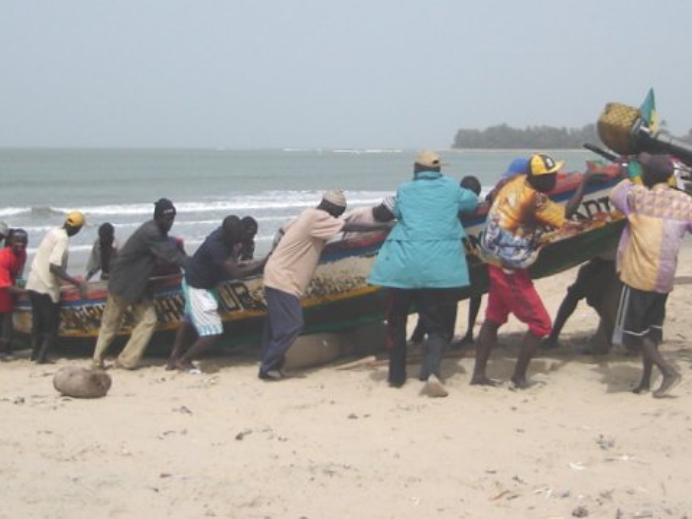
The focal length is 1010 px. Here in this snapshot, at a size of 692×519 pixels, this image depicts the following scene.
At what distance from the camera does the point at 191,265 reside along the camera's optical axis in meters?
7.56

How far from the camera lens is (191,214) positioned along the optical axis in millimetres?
29679

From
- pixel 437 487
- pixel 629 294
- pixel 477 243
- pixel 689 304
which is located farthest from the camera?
pixel 689 304

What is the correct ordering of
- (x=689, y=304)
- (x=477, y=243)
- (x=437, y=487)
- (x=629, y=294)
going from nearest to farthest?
(x=437, y=487), (x=629, y=294), (x=477, y=243), (x=689, y=304)

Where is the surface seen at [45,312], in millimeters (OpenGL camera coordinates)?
(-2538, -451, -8575)

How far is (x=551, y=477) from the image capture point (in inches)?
194

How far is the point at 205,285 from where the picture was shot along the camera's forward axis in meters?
7.56

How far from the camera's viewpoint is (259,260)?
7656 millimetres

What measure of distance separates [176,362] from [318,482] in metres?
3.05

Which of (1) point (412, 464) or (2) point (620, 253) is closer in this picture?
(1) point (412, 464)

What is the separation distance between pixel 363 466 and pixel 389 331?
1646mm

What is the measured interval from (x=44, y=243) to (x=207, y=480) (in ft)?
12.8

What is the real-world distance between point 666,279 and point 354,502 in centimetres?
254

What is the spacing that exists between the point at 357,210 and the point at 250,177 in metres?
53.3

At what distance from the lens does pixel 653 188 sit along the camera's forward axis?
6252 millimetres

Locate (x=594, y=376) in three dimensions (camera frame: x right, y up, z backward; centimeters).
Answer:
(170, -80, -694)

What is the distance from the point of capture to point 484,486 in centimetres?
485

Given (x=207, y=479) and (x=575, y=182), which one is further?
(x=575, y=182)

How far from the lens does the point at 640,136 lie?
7.33m

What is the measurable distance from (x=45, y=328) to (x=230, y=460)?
3828mm

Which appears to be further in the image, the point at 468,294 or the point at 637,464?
the point at 468,294

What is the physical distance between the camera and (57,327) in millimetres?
8700

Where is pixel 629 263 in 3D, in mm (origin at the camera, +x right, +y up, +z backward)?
(1746, -27, -6241)
